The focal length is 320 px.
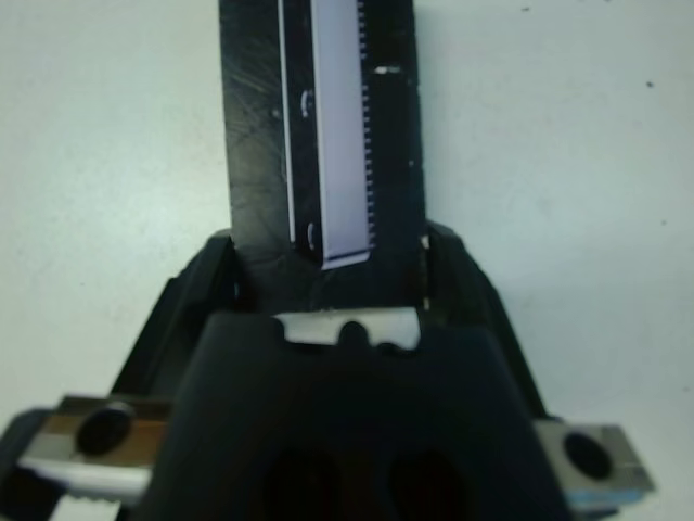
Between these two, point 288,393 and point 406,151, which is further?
point 406,151

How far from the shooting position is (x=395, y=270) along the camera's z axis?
9.6cm

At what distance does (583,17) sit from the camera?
11.5 centimetres

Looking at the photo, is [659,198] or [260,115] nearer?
[260,115]

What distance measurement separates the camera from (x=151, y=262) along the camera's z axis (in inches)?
4.40

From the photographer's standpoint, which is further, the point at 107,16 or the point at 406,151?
the point at 107,16

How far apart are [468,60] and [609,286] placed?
96mm

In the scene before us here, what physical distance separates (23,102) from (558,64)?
19.5cm

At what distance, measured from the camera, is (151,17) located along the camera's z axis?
4.56 inches

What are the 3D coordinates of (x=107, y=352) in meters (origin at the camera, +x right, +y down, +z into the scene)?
(-0.077, 0.031, 0.110)

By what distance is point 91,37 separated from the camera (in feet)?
0.375

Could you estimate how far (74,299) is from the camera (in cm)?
10.9

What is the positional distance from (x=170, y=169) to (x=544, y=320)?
145 millimetres

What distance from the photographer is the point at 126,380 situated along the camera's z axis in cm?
6.1

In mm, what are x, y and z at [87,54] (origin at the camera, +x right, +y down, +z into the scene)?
(-89, -76, 114)

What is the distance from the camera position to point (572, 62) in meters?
0.114

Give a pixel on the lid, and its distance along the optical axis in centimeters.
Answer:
[337, 130], 9.4 centimeters

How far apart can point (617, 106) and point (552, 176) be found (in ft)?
0.124
